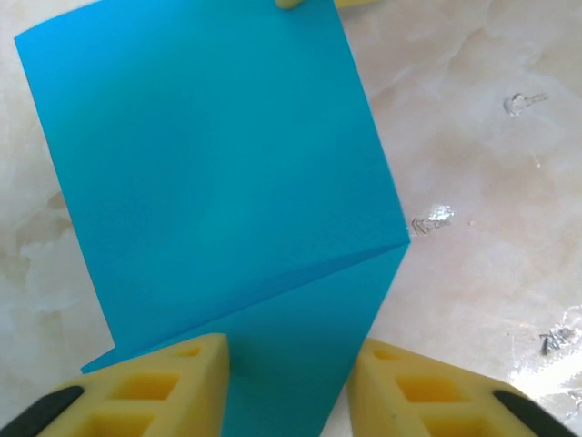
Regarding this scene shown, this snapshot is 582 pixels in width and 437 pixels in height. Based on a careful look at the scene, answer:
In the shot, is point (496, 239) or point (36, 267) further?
point (36, 267)

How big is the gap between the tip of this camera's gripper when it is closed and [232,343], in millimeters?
16

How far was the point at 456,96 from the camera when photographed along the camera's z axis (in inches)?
4.95

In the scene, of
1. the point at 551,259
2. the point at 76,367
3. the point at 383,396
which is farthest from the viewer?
the point at 76,367

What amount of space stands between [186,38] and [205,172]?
49 mm

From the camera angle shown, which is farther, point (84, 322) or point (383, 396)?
point (84, 322)

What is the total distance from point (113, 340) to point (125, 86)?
9.5cm

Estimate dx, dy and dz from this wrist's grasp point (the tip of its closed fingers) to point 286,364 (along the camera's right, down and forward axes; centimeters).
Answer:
(0.0, 0.4, 0.1)

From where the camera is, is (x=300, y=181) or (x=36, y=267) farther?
(x=36, y=267)

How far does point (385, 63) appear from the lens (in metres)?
0.131

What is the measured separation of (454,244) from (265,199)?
66 mm

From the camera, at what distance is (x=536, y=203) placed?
118 millimetres

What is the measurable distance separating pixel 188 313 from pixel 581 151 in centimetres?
14.2

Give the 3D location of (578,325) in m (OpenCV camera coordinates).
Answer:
(0.094, 0.033, 0.113)

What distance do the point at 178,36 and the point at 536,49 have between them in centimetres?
12.6

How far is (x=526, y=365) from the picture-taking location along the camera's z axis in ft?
0.374

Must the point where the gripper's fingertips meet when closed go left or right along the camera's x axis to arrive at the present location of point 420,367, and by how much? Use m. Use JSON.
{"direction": "right", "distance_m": 0.027}

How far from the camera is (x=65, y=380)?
0.450 feet

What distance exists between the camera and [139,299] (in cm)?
12.4

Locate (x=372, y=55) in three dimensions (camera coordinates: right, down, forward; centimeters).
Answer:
(3.2, -6.1, 13.2)

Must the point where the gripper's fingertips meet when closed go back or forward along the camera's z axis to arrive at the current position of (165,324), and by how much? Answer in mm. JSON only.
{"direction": "forward", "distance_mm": 28}

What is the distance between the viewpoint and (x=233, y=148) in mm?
124

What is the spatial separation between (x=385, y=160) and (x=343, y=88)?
0.094ft

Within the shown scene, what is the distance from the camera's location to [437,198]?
0.123m

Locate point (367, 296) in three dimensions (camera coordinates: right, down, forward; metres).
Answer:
(0.023, 0.021, 0.100)

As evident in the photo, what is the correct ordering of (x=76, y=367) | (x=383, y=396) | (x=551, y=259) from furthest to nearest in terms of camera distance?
(x=76, y=367) → (x=551, y=259) → (x=383, y=396)

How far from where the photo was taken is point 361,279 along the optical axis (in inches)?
4.07
